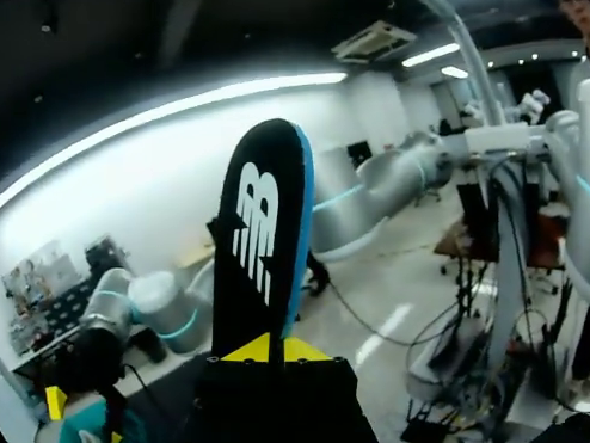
Measure the straight-line distance from the surface at x=260, y=74 to the insole near x=260, y=232.
1) 1.86 m 2) 0.97 m 3) 3.55 m 4) 6.77 m
Answer:
3
which of the insole near x=260, y=232 and the surface at x=281, y=103 does the camera see from farther away
1) the insole near x=260, y=232 2) the surface at x=281, y=103
Answer:
2
how far is the surface at x=207, y=245 from the surface at x=360, y=350 in real life
1) 2.13 m 2) 3.54 m 3) 1.28 m 4) 5.90 m
Answer:
1
Between the surface at x=171, y=174 and the surface at x=442, y=313, what's the distance?
1) 3.13 m 2) 6.19 m
Answer:
1
At what distance from the camera does the surface at x=77, y=253 appear?
1) 3.63 m 2) 1.24 m 3) 0.73 m 4) 2.12 m
Answer:
4
Tell me if the surface at x=442, y=313 is farther away than the surface at x=171, y=174.
1) No 2) Yes
Answer:
1
